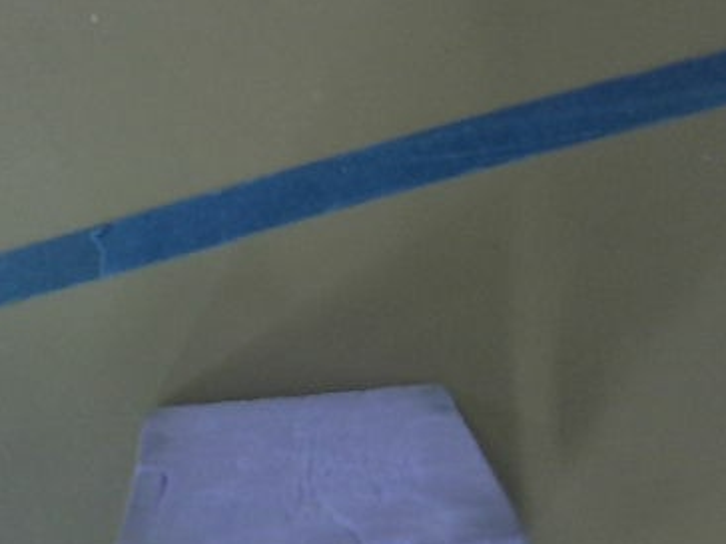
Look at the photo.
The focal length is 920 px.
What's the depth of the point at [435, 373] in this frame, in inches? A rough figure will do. 7
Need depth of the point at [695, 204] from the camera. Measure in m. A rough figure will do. 0.18
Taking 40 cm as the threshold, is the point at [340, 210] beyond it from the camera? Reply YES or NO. NO
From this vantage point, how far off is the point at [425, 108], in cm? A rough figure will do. 17
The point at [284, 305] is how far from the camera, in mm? 178
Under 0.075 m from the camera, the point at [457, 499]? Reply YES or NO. NO
